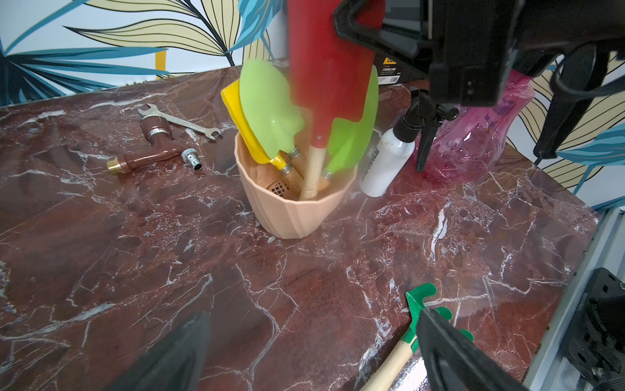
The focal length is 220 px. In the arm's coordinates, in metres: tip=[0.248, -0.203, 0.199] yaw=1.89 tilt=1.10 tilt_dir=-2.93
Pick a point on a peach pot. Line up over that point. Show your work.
Peach pot: at (294, 216)
Spot straight below the gripper: (278, 345)
Error right in the picture ≈ -0.001 m
Error up in the picture ≈ 0.103 m
Picture right, in the arm's axes = (cos(yaw), sin(yaw)) = (cos(1.89), sin(1.89)) = (-0.314, 0.949)
Picture up, in the arm's axes = (-sin(yaw), cos(yaw)) = (-0.949, -0.314)
Move = error right × picture right + error up × picture up = -0.001 × (-0.314, 0.949) + 0.103 × (-0.949, -0.314) = (-0.097, -0.033) m
Target = tip + move = (0.248, -0.203) + (-0.097, -0.033) = (0.151, -0.236) m
Distance to move = √((-0.097)² + (-0.033)²) = 0.102 m
Lined up already (within 0.02 m)? 0.102 ≥ 0.02, so no
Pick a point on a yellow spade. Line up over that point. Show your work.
Yellow spade: at (236, 111)
Spot straight below the gripper: (278, 345)
Error right in the picture ≈ -0.070 m
Error up in the picture ≈ 0.180 m
Picture right, in the arm's axes = (cos(yaw), sin(yaw)) = (cos(1.89), sin(1.89)) = (-0.314, 0.949)
Picture up, in the arm's axes = (-sin(yaw), cos(yaw)) = (-0.949, -0.314)
Move = error right × picture right + error up × picture up = -0.070 × (-0.314, 0.949) + 0.180 × (-0.949, -0.314) = (-0.149, -0.123) m
Target = tip + move = (0.248, -0.203) + (-0.149, -0.123) = (0.099, -0.326) m
Distance to move = √((-0.149)² + (-0.123)²) = 0.193 m
Lined up already (within 0.02 m)? 0.193 ≥ 0.02, so no
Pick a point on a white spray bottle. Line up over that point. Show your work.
White spray bottle: at (382, 162)
Spot straight below the gripper: (278, 345)
Error right in the picture ≈ 0.129 m
Error up in the picture ≈ 0.211 m
Picture right, in the arm's axes = (cos(yaw), sin(yaw)) = (cos(1.89), sin(1.89)) = (-0.314, 0.949)
Picture up, in the arm's axes = (-sin(yaw), cos(yaw)) = (-0.949, -0.314)
Move = error right × picture right + error up × picture up = 0.129 × (-0.314, 0.949) + 0.211 × (-0.949, -0.314) = (-0.241, 0.056) m
Target = tip + move = (0.248, -0.203) + (-0.241, 0.056) = (0.007, -0.147) m
Distance to move = √((-0.241)² + 0.056²) = 0.247 m
Lined up already (within 0.02 m)? 0.247 ≥ 0.02, so no
